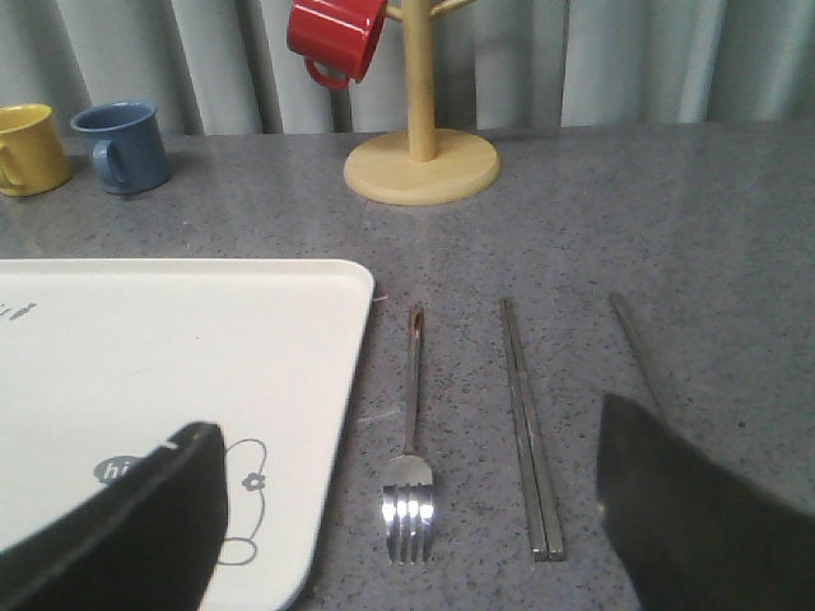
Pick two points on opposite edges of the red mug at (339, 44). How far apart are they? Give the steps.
Actual size ≈ 7.3 cm
Edge pixels: (288, 44), (376, 44)
Size in pixels = 376 - 288 = 88 px
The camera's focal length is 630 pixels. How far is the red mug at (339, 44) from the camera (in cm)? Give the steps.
Depth = focal length * actual size / size in pixels = 630 * 7.3 / 88 = 52.3 cm
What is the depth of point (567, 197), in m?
0.536
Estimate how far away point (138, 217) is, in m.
0.557
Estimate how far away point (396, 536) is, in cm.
28.4
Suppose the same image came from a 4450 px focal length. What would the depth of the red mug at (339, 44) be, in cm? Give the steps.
Depth = focal length * actual size / size in pixels = 4450 * 7.3 / 88 = 369.1 cm
